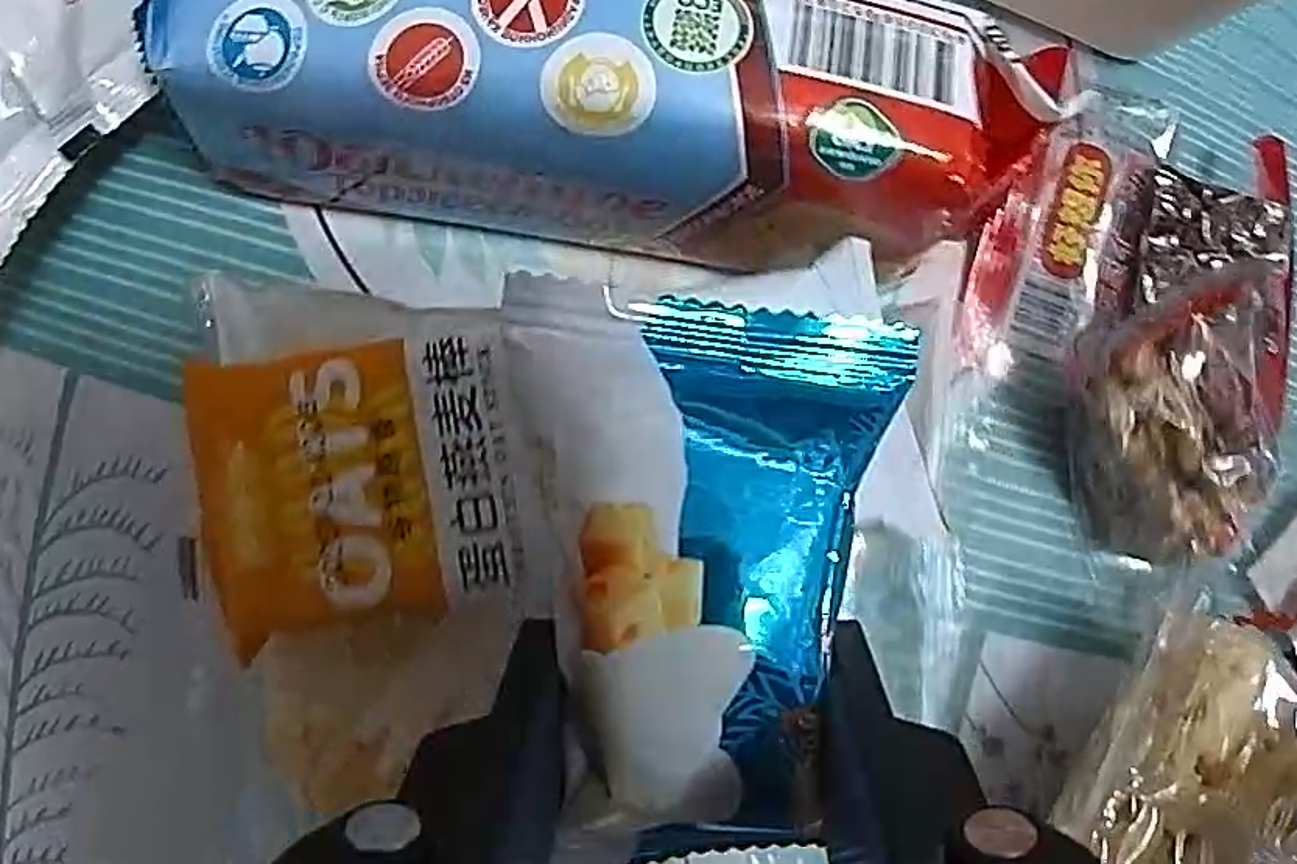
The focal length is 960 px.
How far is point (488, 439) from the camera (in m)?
0.144
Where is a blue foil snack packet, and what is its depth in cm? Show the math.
Pixel: (701, 439)
Edge pixels: (641, 857), (714, 303)
Size in pixels = √((714 - 641)² + (857 - 303)²) = 559 px
Actual size ≈ 6.5 cm
Depth = focal length × actual size / size in pixels = 960 × 6.5 / 559 = 11.2 cm
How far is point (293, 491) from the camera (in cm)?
14.1
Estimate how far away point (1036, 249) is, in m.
0.207
